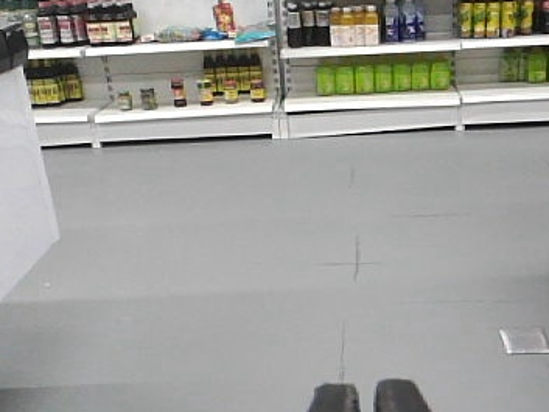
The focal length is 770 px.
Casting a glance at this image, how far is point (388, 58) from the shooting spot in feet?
13.125

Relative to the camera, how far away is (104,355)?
207.9 cm

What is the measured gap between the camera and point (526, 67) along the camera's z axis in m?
3.995

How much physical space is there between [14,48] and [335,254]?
1.199 m

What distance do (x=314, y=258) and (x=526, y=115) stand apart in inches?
72.82

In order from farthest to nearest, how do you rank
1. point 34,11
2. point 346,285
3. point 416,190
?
point 34,11 → point 416,190 → point 346,285

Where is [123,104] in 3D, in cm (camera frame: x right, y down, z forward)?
(-77.7, -52.2, 417.7)

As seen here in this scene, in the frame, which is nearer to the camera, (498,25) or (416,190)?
(416,190)

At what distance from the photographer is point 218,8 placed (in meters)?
4.125

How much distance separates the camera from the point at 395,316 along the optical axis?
2.118m

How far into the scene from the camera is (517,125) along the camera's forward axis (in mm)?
3879

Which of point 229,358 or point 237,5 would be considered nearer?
point 229,358

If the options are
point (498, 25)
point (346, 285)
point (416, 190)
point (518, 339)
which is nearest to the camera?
point (518, 339)

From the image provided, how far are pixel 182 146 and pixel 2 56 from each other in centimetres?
229.0

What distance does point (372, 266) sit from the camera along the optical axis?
245.4 centimetres

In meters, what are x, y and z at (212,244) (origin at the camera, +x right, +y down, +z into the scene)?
(-0.217, 0.139, 2.739)

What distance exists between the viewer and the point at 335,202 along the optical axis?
304.5 cm

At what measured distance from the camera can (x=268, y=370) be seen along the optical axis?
6.287ft

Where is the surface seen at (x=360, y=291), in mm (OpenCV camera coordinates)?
(254, 257, 2285)

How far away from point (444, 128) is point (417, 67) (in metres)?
0.346

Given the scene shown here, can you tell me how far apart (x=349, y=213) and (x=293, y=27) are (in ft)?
4.642

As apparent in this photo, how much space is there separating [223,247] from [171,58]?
183.8 cm

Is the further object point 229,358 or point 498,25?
point 498,25
